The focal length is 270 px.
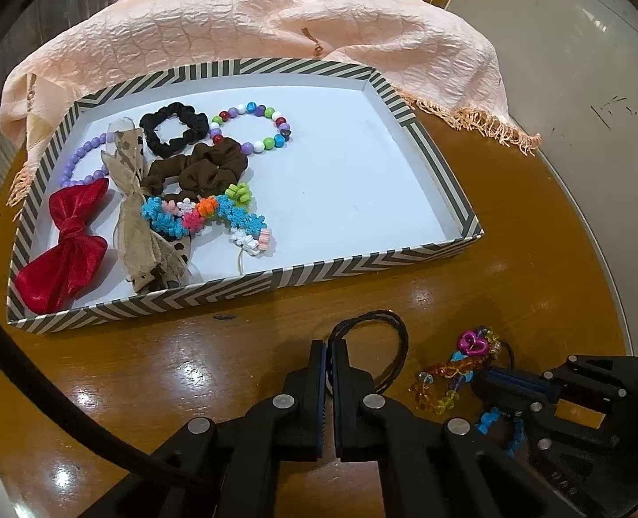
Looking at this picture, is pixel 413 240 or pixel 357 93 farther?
pixel 357 93

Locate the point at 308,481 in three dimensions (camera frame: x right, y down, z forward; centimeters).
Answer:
(-0.7, 12.2, 11.1)

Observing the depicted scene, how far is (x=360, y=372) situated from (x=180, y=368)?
0.10 m

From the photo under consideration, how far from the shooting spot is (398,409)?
0.228ft

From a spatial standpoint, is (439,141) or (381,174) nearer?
(381,174)

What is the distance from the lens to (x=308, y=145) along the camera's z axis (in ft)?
0.70

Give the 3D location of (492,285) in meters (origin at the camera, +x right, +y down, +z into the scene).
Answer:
(0.146, 0.021, 0.194)

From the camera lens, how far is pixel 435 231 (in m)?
0.20

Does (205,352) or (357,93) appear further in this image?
(357,93)

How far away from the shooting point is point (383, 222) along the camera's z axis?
7.66 inches

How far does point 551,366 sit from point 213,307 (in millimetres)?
294

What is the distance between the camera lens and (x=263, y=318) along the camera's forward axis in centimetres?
15.0

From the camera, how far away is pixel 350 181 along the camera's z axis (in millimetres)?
205

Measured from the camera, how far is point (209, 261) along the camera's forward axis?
0.15 meters

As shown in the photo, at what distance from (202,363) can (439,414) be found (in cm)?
14.8

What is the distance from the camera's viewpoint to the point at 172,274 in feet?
0.43

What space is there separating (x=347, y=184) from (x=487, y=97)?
32.5 cm

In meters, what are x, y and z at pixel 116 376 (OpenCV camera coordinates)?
(-0.121, 0.066, 0.115)

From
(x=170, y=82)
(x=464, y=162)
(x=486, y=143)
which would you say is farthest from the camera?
(x=486, y=143)

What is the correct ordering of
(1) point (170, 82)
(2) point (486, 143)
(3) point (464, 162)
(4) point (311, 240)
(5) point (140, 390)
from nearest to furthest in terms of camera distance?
1. (5) point (140, 390)
2. (4) point (311, 240)
3. (1) point (170, 82)
4. (3) point (464, 162)
5. (2) point (486, 143)

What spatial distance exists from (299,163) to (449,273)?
0.14 metres

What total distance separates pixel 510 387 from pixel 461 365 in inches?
1.52

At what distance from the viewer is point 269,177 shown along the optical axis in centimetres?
19.1
